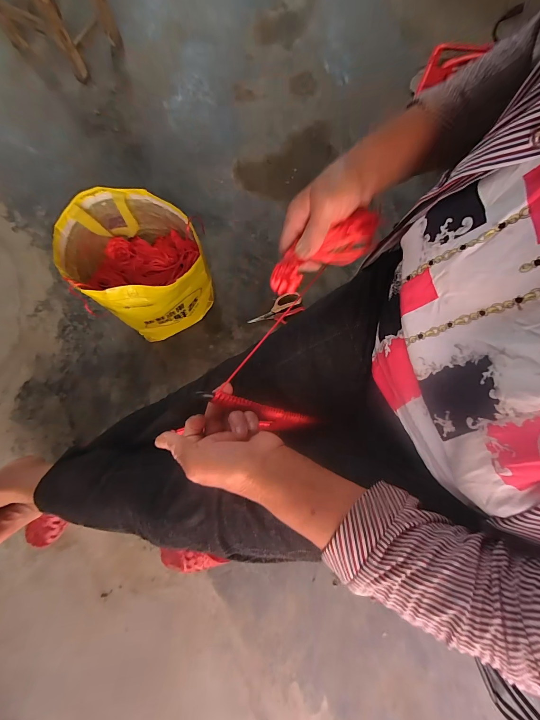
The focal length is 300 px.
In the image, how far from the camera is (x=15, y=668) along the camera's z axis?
635 millimetres

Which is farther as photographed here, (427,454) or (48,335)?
(48,335)

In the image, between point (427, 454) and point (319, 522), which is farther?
point (427, 454)

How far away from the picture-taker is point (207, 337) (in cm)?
77.1

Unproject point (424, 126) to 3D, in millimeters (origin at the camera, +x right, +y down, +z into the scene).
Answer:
(159, -242, 314)

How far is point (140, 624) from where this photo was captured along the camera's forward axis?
636mm

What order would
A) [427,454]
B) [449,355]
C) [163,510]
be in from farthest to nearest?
1. [163,510]
2. [427,454]
3. [449,355]

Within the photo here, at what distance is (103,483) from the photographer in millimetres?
430

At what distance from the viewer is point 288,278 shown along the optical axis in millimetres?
316

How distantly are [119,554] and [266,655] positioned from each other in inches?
14.98

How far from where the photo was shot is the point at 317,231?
1.035ft

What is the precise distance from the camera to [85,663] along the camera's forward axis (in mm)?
635

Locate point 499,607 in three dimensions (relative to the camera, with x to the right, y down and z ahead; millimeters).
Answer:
(166, 180, 220)

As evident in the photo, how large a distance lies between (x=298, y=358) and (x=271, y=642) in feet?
2.211

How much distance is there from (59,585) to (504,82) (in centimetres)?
108.5

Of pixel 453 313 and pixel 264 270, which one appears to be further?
pixel 264 270

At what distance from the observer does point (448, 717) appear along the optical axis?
0.630 meters

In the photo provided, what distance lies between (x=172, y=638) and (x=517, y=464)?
768 mm

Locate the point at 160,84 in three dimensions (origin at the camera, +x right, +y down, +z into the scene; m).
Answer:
(-0.365, -0.918, 1.011)

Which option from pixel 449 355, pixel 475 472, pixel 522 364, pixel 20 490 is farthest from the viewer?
pixel 20 490

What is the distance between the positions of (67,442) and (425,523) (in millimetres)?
762

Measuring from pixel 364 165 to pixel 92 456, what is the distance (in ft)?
1.846

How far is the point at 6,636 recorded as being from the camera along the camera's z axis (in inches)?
25.32
